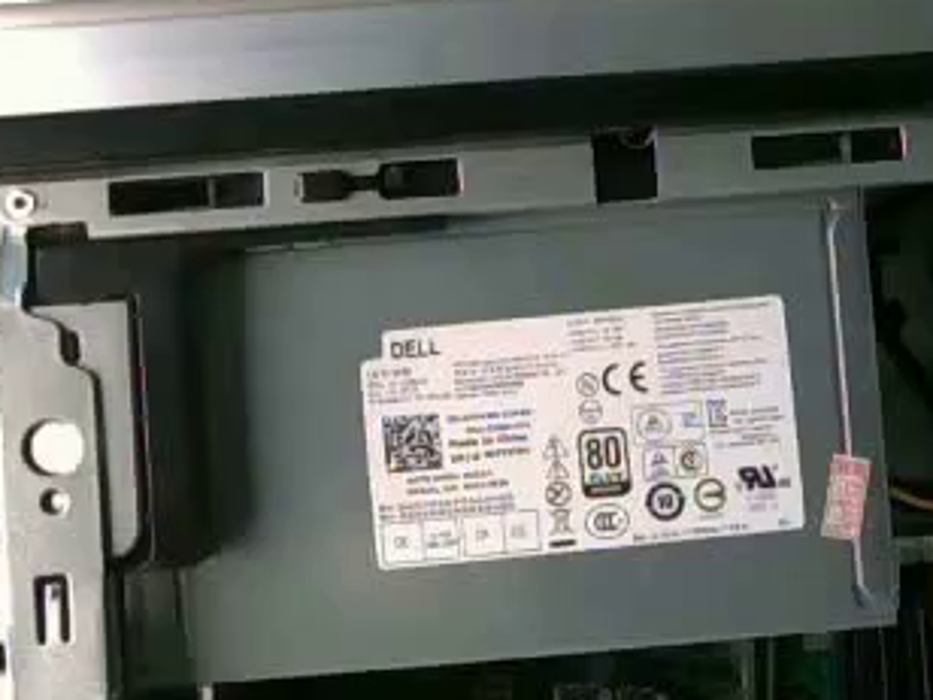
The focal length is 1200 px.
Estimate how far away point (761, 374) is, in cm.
21.8
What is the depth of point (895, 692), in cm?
35.0
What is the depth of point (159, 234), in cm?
20.7
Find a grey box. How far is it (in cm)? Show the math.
Pixel: (289, 601)
Edge pixels: (209, 464), (875, 405)
Apparent size = √((875 - 209)² + (464 - 405)²) = 669 px
Actual size ≈ 12.1 cm
Depth = focal length · actual size / apparent size = 1200 · 12.1 / 669 = 21.7 cm
